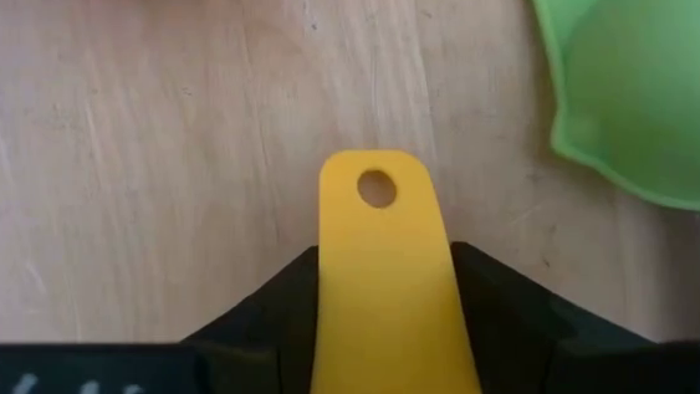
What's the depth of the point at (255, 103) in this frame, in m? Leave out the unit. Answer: 0.104
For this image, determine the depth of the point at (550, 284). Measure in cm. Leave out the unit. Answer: 10.9
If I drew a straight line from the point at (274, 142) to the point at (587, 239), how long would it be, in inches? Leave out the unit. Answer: 3.4
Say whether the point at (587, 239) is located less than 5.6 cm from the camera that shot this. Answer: no
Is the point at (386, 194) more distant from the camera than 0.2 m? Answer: no
